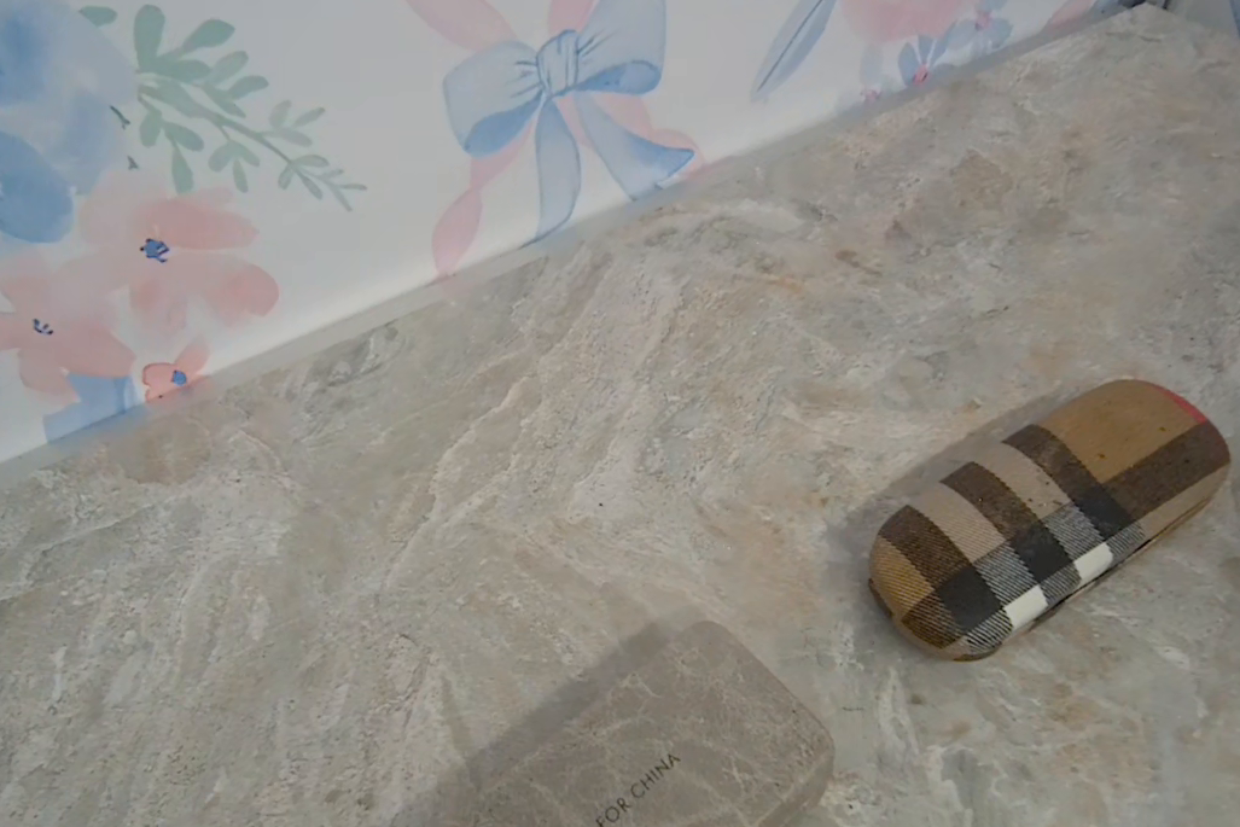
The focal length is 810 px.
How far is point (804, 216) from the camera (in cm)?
49.1
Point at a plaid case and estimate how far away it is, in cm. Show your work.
Position in the image: (1069, 494)
Edge pixels: (998, 443), (1093, 579)
Size in the image = √((1093 - 998)² + (579 - 443)²) = 166 px
Real size ≈ 6.0 cm
Distance from the camera = focal length × real size / size in the image = 810 × 6.0 / 166 = 29.3 cm
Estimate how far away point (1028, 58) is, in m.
0.578
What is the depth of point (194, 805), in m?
0.304
